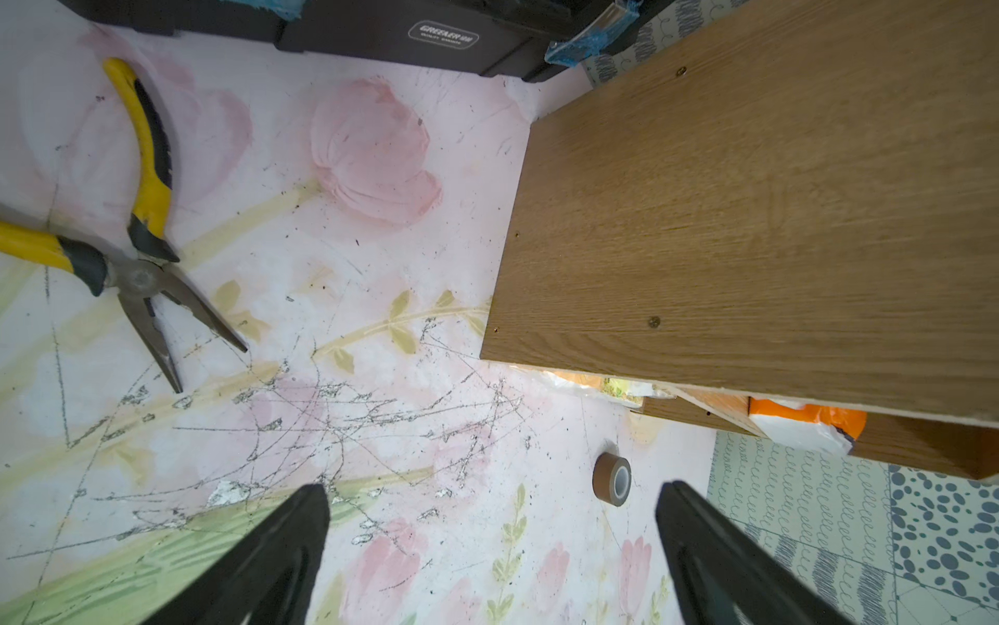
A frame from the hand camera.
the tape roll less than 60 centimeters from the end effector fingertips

yes

